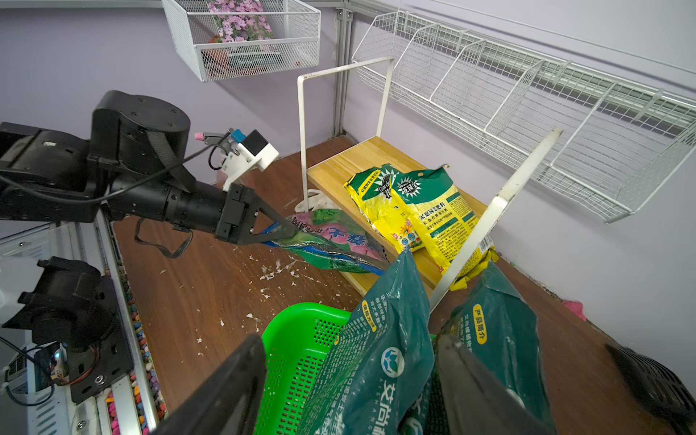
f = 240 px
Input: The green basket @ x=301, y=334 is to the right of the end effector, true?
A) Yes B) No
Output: B) No
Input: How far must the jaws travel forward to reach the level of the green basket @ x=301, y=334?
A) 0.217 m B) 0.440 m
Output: A) 0.217 m
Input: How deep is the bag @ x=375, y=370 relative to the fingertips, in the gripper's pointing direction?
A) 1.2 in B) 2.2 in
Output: B) 2.2 in
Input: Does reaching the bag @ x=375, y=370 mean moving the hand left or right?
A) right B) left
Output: A) right
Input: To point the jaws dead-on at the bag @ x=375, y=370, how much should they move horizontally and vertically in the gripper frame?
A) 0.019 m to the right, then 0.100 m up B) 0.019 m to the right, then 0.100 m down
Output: B) 0.019 m to the right, then 0.100 m down
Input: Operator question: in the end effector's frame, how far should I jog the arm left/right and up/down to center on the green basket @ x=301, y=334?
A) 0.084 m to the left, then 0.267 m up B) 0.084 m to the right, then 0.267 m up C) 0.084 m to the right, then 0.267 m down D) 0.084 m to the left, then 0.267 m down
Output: D) 0.084 m to the left, then 0.267 m down
